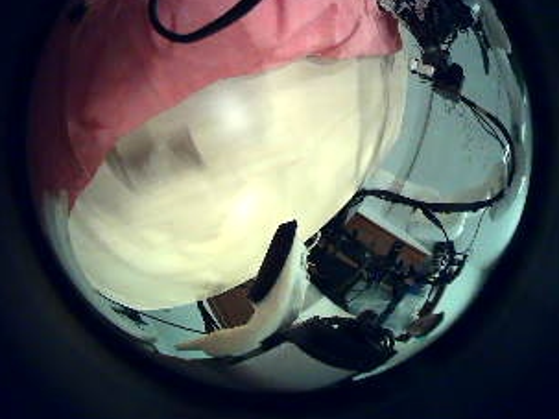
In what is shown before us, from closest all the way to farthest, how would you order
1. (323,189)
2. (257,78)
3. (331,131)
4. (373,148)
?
1. (257,78)
2. (331,131)
3. (323,189)
4. (373,148)

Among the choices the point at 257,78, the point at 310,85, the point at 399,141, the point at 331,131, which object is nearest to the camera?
the point at 257,78

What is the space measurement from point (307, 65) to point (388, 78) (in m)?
0.30

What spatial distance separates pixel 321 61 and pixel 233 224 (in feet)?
0.62

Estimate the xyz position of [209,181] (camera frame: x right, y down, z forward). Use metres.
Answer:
(-0.054, -0.017, 0.102)

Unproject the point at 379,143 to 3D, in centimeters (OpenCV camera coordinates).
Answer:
(29.1, -15.7, 31.8)

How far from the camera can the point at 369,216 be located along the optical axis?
161.8cm

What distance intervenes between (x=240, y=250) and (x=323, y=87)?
222 millimetres

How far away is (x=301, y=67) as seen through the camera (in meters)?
0.07

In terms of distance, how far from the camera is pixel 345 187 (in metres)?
0.30

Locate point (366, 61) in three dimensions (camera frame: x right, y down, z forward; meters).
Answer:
(0.139, -0.195, 0.102)

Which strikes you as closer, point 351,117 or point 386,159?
point 351,117

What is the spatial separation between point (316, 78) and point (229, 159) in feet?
0.36

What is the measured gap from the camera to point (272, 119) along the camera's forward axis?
0.306 ft

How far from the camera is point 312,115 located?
4.51 inches

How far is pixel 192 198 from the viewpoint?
104mm

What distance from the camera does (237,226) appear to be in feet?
0.52

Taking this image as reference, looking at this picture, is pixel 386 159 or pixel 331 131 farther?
pixel 386 159

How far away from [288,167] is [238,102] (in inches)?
3.35

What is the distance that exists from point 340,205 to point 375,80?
297 millimetres

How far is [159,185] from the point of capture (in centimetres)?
8.1

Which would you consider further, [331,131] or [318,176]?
[318,176]

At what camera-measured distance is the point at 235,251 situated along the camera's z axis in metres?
0.19
